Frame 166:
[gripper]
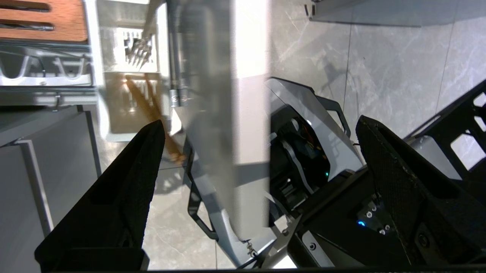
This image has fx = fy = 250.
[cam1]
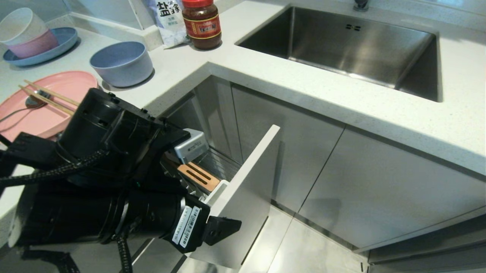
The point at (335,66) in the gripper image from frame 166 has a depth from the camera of 104.1 centimetres.
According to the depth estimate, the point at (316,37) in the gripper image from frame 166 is 97.2 centimetres from the camera.
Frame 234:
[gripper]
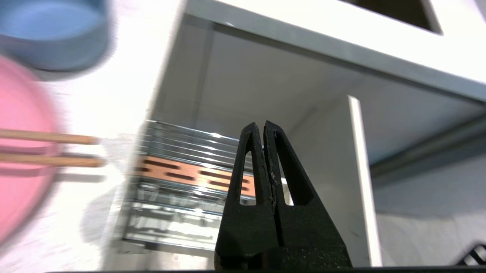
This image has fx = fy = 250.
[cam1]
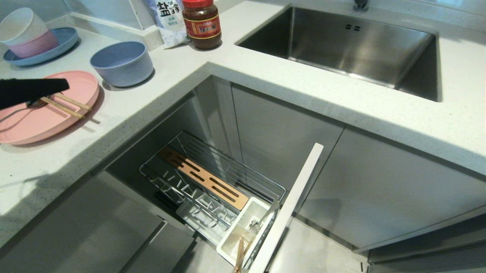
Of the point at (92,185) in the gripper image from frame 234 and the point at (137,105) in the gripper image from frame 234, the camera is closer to the point at (92,185) in the gripper image from frame 234.
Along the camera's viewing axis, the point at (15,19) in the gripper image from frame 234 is 25.2 centimetres out.
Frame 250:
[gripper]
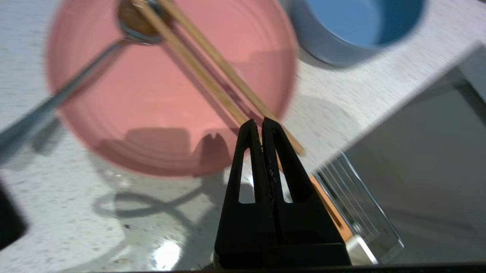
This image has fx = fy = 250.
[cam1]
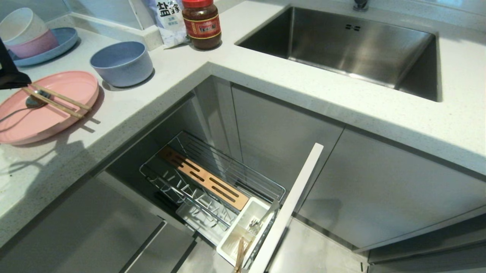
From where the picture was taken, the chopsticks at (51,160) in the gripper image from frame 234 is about 20.0 centimetres away.
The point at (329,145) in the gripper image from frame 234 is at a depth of 48.1 centimetres.
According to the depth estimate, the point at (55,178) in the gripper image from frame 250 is 21.7 centimetres from the camera.
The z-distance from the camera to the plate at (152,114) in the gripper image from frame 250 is 22.3 centimetres.
